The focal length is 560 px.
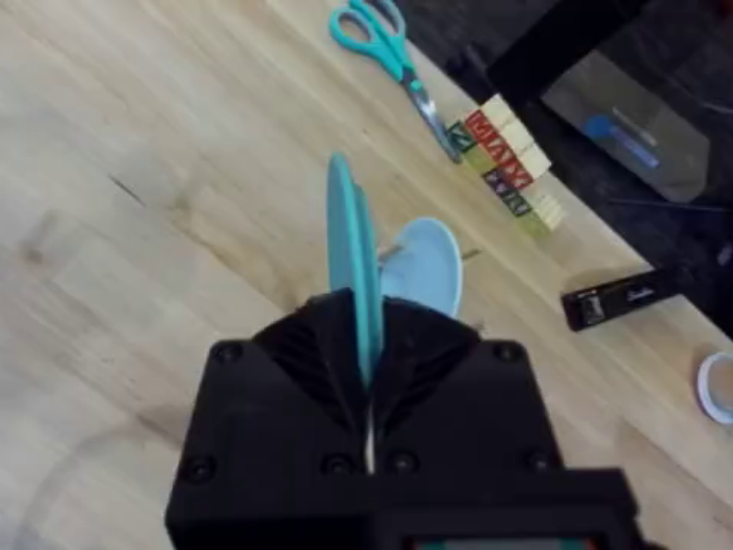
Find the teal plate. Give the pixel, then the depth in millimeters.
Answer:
[353, 266], 181 millimeters

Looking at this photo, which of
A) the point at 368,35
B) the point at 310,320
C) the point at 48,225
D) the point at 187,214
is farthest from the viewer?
the point at 368,35

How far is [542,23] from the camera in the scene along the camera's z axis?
55.72 inches

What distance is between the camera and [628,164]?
185.1cm

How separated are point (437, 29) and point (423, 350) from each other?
179.1 centimetres

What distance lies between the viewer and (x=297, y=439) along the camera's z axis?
12.1 centimetres

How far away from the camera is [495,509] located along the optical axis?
0.330ft

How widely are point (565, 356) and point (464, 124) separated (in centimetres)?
26.4

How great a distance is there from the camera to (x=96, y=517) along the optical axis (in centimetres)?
40.1

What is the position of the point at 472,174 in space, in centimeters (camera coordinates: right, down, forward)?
(11.2, -10.6, 58.9)

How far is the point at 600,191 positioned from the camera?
1877 mm

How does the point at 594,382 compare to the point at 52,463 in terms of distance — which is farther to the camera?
the point at 594,382

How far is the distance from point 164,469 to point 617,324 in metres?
0.488

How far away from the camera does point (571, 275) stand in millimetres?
616

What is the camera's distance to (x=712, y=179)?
214.7 cm

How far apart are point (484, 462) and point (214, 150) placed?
429 millimetres

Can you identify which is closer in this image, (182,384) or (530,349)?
(182,384)

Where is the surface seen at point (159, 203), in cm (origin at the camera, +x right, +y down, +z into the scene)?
(-17.1, -5.9, 46.0)
